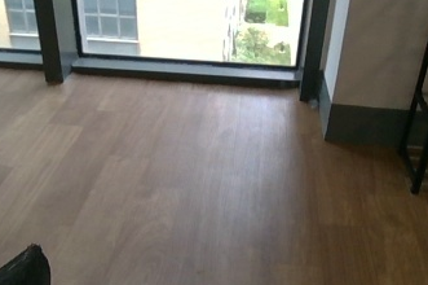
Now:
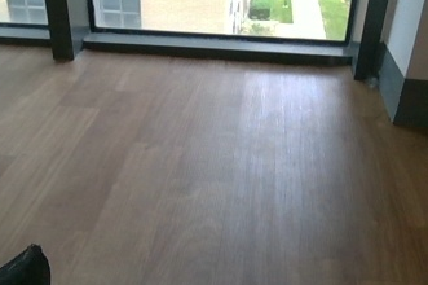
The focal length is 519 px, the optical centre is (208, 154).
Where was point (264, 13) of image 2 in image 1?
[260, 16]
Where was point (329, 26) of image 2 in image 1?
hidden
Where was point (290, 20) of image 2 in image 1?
[285, 22]
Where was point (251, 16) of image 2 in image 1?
[247, 19]
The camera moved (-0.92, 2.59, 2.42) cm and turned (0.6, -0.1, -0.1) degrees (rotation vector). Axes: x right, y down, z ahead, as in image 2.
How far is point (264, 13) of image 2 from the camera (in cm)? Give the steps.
Match in image 1: (260, 16)
Lens distortion: small
Corrected for the turn = (260, 16) rotated by (-0.6, 0.1, 0.1) degrees = (261, 22)
Shift in y = 22 - 13 = 9 px, too small to triangulate
Depth ≈ 162.2 cm
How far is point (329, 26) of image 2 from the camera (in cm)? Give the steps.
Match in image 1: hidden, so can't triangulate
Depth ≈ 160.4 cm
